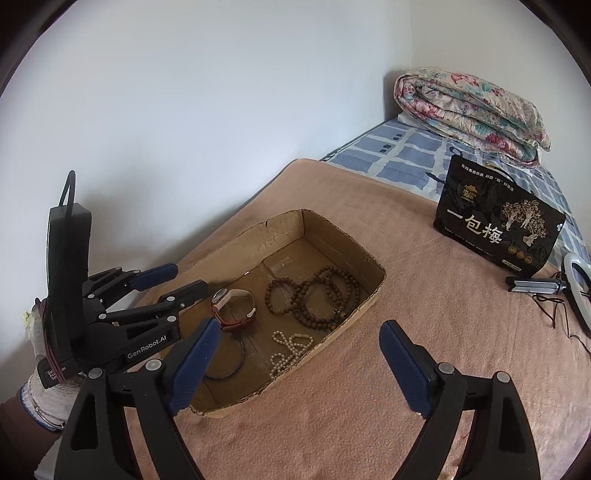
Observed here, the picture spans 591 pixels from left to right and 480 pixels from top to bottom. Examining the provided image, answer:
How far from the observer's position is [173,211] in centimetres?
34.1

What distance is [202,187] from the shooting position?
14.53 inches

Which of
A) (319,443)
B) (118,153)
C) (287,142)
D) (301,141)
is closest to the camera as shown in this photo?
(319,443)

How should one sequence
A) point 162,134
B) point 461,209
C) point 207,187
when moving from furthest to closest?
point 207,187
point 461,209
point 162,134

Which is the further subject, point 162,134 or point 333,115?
point 333,115

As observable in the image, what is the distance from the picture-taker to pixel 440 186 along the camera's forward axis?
1.524ft

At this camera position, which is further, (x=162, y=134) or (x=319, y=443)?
(x=162, y=134)

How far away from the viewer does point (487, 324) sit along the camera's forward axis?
235 mm

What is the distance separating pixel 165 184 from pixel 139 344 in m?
0.283

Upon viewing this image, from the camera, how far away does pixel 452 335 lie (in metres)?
0.240

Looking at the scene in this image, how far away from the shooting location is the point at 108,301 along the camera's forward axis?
153 millimetres

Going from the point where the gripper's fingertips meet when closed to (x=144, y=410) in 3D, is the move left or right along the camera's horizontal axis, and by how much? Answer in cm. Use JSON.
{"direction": "left", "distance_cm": 4.8}

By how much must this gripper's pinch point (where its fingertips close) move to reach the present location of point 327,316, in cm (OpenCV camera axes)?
(3.7, 3.9, 14.6)

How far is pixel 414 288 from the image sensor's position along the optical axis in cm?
29.6

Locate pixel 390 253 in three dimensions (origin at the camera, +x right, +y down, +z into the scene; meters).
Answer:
(0.150, -0.005, 0.342)

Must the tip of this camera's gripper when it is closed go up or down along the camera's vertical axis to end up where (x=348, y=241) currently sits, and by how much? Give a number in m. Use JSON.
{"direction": "up", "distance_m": 0.056}

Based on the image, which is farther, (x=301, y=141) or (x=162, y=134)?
(x=301, y=141)

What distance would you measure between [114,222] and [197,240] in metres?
0.174

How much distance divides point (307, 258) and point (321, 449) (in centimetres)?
26.3

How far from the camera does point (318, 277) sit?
309 millimetres

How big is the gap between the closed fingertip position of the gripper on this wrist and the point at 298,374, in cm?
15.0

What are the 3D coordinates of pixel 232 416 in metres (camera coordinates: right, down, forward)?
(-0.076, 0.187, 0.210)

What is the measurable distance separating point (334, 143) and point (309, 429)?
0.707 meters

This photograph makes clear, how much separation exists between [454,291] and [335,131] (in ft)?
1.843

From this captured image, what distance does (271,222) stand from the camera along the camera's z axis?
0.322 m

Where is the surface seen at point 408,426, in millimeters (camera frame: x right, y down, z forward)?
(125, 190, 178)

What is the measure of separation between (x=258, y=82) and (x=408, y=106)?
0.731 meters
